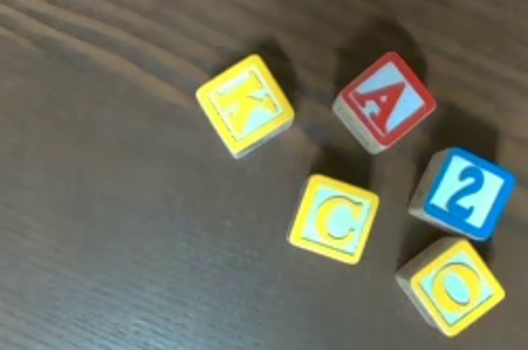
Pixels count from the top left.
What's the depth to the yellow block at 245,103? roughly 27.1 centimetres
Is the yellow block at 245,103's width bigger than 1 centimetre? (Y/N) Y
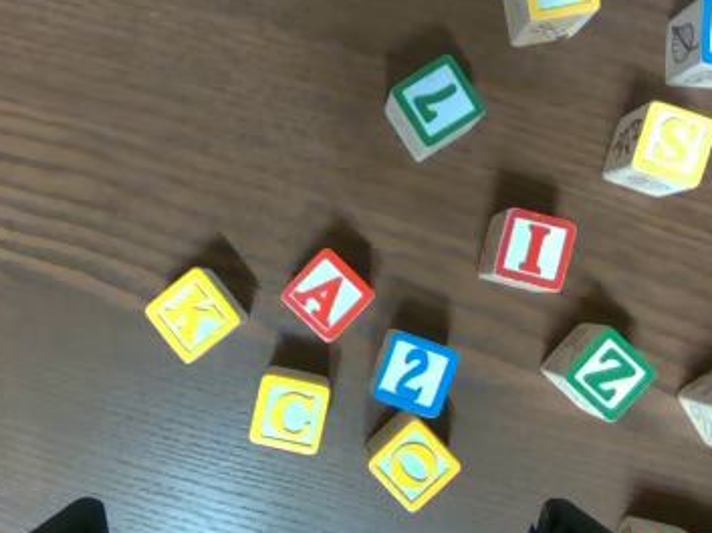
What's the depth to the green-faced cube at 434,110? roughly 27.4 centimetres
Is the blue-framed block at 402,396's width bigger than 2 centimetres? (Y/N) Y
